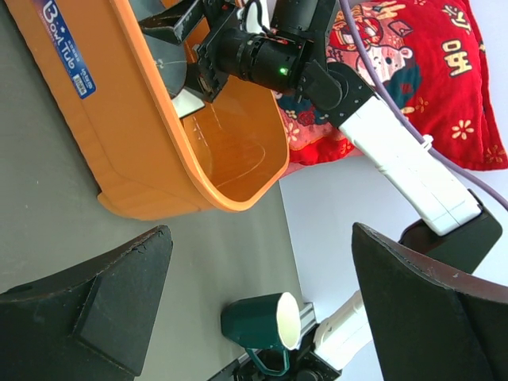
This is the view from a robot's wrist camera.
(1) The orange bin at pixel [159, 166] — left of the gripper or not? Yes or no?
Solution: Yes
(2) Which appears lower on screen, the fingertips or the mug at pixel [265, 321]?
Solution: In the photo, the mug at pixel [265, 321] appears lower than the fingertips.
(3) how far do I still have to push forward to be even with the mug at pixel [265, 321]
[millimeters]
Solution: About 66 mm.
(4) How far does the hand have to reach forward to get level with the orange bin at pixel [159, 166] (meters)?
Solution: Looks like 0.121 m.
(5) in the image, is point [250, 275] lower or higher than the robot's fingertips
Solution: In the image, point [250, 275] appears lower than the robot's fingertips.
